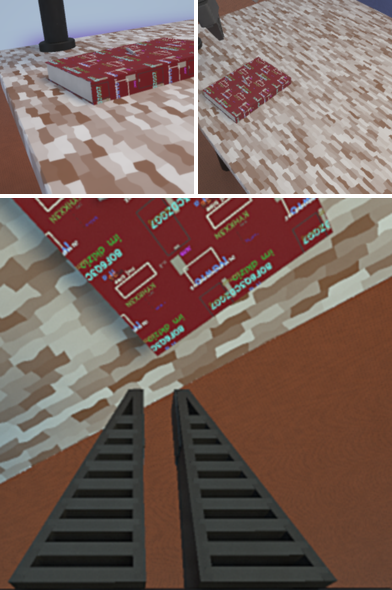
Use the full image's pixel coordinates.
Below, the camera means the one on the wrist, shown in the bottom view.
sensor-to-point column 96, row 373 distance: 0.35 meters
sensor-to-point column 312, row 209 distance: 0.28 meters
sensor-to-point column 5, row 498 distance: 1.77 meters
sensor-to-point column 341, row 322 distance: 1.61 meters
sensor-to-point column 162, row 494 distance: 2.02 meters
